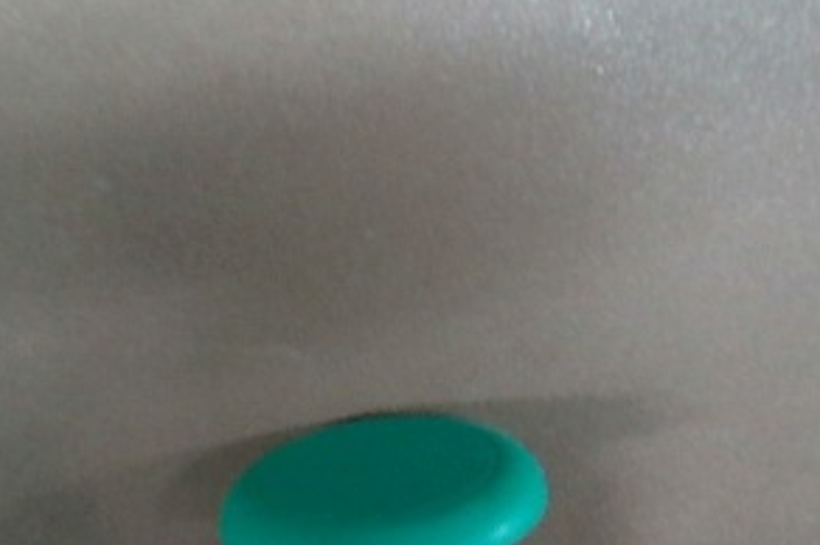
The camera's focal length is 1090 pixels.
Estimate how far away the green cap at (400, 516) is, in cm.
13.1
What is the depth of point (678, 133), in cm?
14.2
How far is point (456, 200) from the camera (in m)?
0.142
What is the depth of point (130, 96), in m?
0.135
